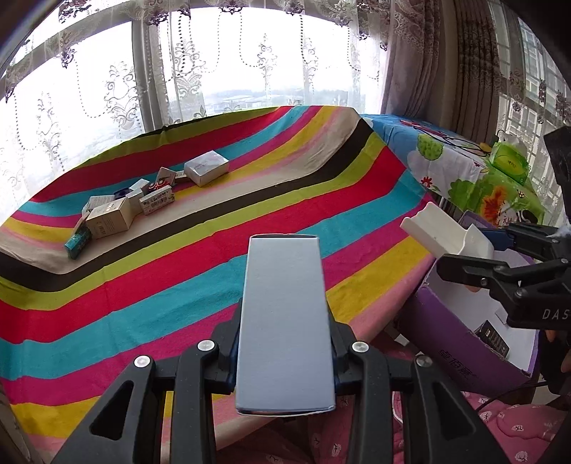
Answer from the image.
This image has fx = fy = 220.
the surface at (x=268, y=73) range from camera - 21 inches
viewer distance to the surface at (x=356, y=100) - 28 inches
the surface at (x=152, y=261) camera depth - 11 inches
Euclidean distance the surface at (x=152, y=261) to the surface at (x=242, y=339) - 11 inches
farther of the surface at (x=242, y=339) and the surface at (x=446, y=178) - the surface at (x=446, y=178)
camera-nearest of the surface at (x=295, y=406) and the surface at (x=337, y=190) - the surface at (x=295, y=406)
